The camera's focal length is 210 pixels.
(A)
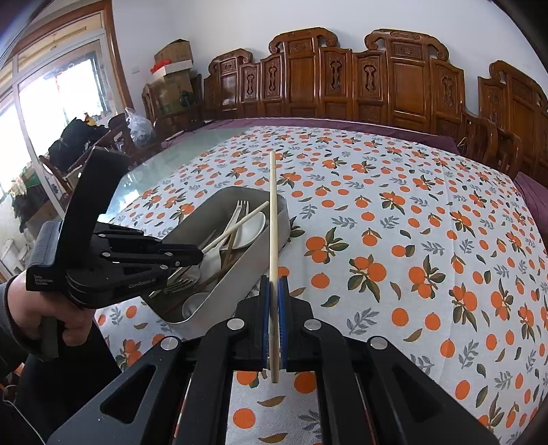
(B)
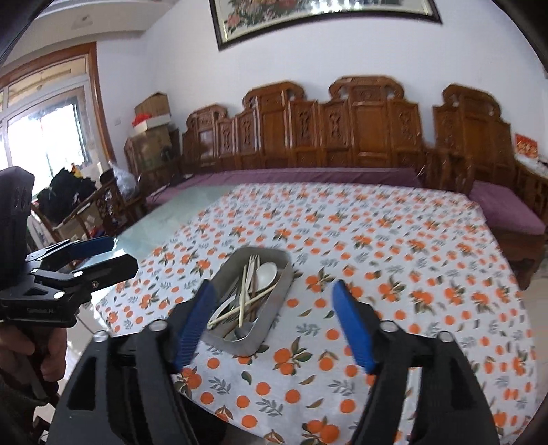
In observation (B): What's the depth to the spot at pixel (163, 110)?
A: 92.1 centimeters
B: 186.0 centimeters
B
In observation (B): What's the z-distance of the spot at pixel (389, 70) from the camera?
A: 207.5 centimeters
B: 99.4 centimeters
B
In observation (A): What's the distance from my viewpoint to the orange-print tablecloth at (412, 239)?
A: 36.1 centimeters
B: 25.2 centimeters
B
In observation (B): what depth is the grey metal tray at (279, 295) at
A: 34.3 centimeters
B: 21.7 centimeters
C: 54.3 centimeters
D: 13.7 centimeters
A
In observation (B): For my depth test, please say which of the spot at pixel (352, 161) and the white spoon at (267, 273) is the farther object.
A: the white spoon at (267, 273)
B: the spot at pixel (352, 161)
B
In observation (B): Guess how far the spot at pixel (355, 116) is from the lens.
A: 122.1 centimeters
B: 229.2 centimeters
A
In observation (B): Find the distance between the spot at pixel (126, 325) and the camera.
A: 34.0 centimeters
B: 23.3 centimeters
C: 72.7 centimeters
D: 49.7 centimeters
A
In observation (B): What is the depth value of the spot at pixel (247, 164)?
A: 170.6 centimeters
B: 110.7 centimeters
A
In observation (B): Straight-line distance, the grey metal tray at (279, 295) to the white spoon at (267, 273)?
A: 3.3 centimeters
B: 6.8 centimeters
B
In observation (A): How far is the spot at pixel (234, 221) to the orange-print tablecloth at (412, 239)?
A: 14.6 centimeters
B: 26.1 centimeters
B
